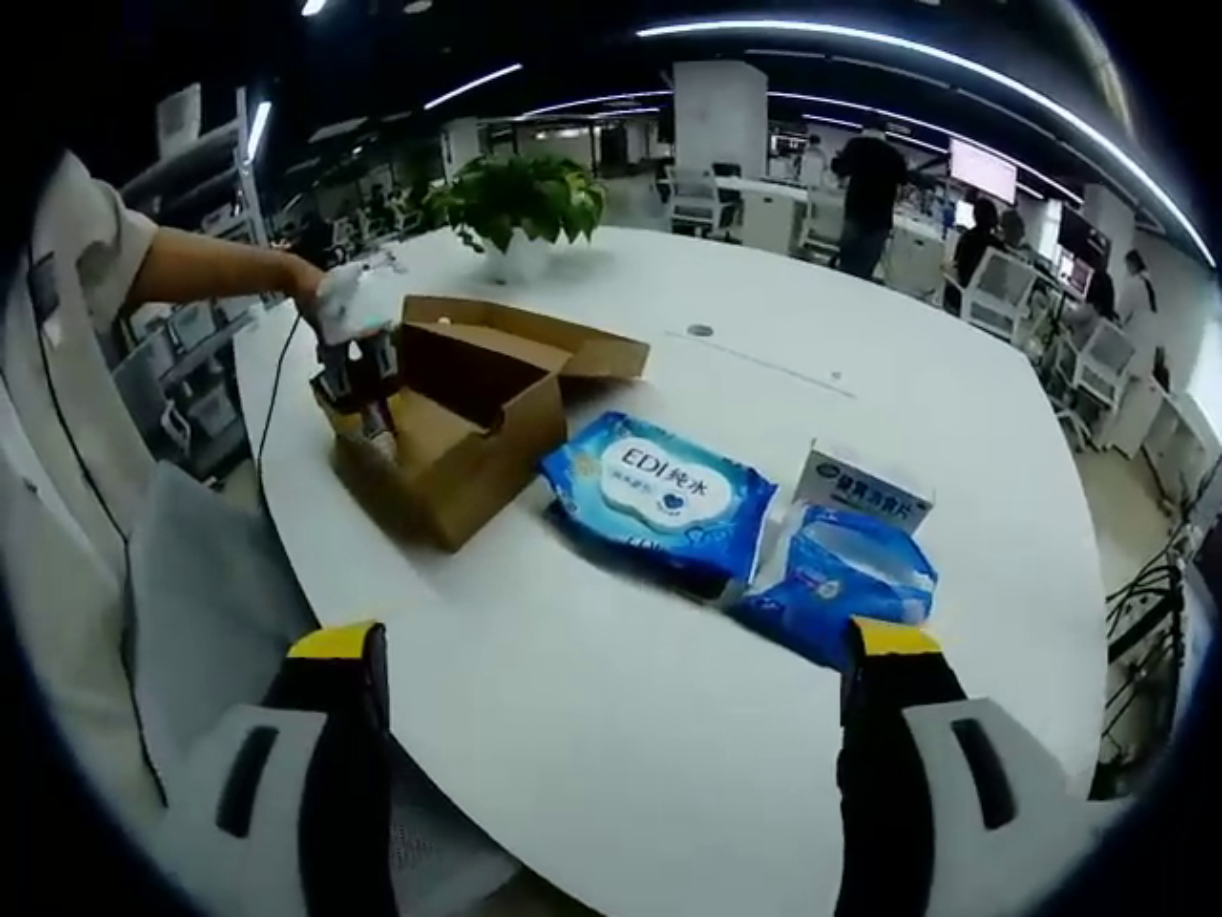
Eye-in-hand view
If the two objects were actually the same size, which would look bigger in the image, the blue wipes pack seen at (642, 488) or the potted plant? the blue wipes pack
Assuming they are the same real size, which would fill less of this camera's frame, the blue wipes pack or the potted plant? the potted plant
